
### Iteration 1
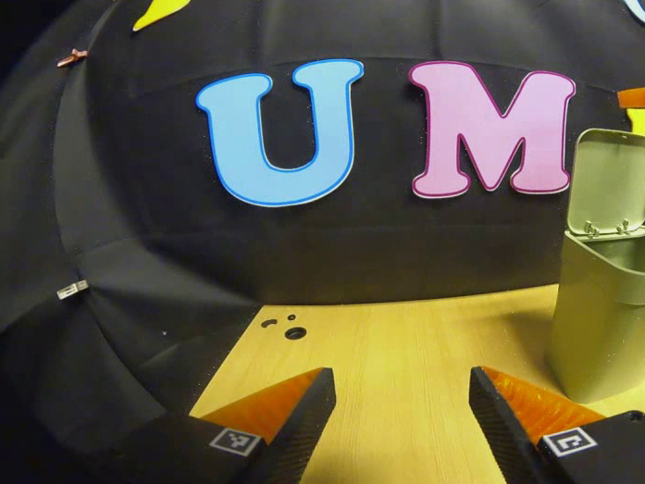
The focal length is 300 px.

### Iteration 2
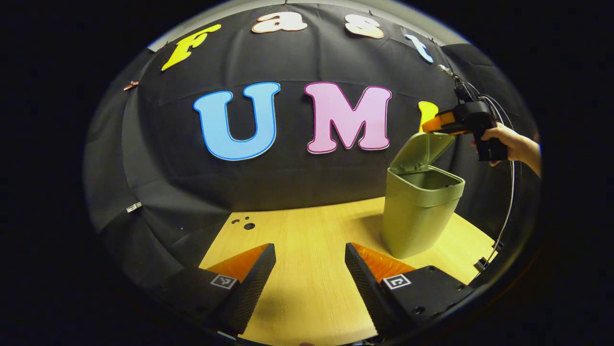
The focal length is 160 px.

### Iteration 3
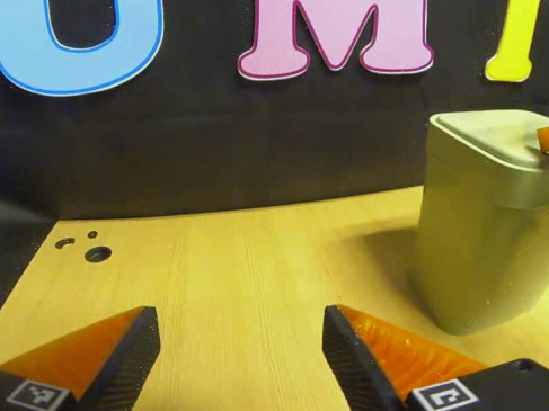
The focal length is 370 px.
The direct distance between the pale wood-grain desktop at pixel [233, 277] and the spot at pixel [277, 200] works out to 21.8 centimeters.
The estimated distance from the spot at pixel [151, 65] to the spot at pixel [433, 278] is 54.5 centimeters.
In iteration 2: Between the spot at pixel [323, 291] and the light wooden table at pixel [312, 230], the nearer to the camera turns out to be the spot at pixel [323, 291].
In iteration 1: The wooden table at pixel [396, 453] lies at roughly 31.1 centimeters from the camera.
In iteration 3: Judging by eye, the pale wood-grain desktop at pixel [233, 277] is 56.8 centimeters from the camera.
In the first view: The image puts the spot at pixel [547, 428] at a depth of 6.0 centimeters.
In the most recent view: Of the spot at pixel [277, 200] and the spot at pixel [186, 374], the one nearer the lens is the spot at pixel [186, 374].
